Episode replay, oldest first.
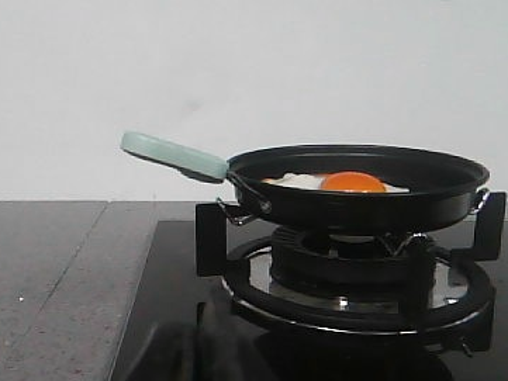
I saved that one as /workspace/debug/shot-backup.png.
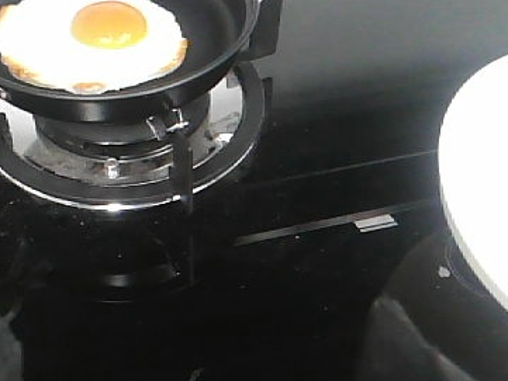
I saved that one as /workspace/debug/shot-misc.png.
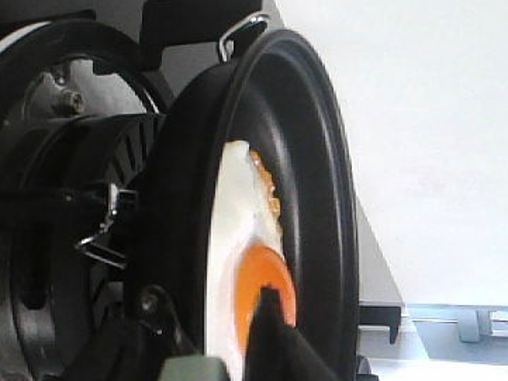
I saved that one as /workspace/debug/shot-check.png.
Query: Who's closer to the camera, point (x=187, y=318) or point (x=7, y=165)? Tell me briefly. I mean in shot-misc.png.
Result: Depth-wise, of point (x=187, y=318) and point (x=7, y=165), the nearer is point (x=187, y=318).
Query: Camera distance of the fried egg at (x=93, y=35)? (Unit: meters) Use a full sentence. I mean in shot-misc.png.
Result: The range from the camera to the fried egg at (x=93, y=35) is 0.365 metres.
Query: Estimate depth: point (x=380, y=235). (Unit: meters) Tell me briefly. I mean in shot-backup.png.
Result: Point (x=380, y=235) appears at a camera distance of 0.398 metres.
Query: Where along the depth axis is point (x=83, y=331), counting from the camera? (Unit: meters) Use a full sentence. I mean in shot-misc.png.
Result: From where the picture was taken, point (x=83, y=331) is about 0.325 metres away.
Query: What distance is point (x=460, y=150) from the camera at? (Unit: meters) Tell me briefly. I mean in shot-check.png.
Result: The camera depth at point (x=460, y=150) is 0.736 metres.
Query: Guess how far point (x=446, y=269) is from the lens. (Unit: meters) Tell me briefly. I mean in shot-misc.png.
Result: By my estimate, point (x=446, y=269) is 0.366 metres from the camera.
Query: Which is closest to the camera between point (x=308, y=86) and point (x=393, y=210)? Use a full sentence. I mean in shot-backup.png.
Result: Between point (x=308, y=86) and point (x=393, y=210), the one closer to the camera is point (x=393, y=210).
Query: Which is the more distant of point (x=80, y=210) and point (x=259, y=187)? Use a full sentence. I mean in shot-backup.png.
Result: Comparing point (x=80, y=210) with point (x=259, y=187), the object at greater depth is point (x=80, y=210).
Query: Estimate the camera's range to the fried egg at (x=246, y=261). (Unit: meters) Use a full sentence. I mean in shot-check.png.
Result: The camera sees the fried egg at (x=246, y=261) at a depth of 0.215 metres.
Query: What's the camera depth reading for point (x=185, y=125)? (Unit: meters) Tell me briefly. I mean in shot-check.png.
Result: The picture puts point (x=185, y=125) at a depth of 0.176 metres.
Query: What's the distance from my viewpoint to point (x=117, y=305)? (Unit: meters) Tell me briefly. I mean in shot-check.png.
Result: By my estimate, point (x=117, y=305) is 0.219 metres from the camera.
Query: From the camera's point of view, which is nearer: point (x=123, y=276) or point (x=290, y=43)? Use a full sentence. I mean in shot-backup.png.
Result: Of the two, point (x=123, y=276) and point (x=290, y=43), the one nearest the camera is point (x=123, y=276).
